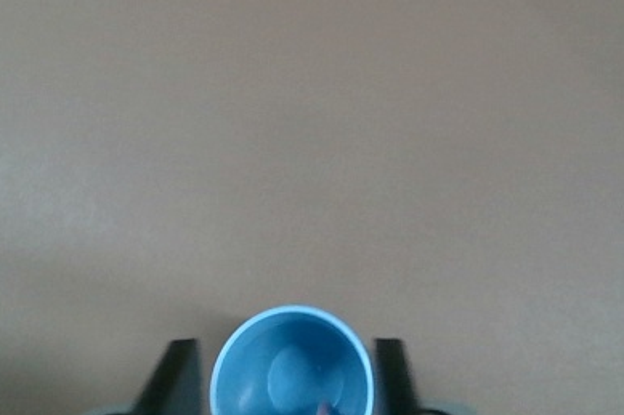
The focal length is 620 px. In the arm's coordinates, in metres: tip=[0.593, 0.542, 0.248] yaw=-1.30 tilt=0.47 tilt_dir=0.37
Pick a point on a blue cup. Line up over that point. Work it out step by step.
Blue cup: at (292, 358)
Spot straight below the gripper: (325, 371)
Error right in the image ≈ -0.020 m
Error up in the image ≈ 0.008 m
Image right, in the arm's axes = (cos(yaw), sin(yaw)) = (cos(-1.30), sin(-1.30)) = (0.267, -0.964)
Image up, in the arm's axes = (-sin(yaw), cos(yaw)) = (0.964, 0.267)
Move = error right × image right + error up × image up = -0.020 × (0.267, -0.964) + 0.008 × (0.964, 0.267) = (0.002, 0.021) m
New position = tip + move = (0.593, 0.542) + (0.002, 0.021) = (0.595, 0.563) m
Length of the move = √(0.002² + 0.021²) = 0.021 m
Lined up before moving (within 0.02 m)? 0.021 ≥ 0.02, so no
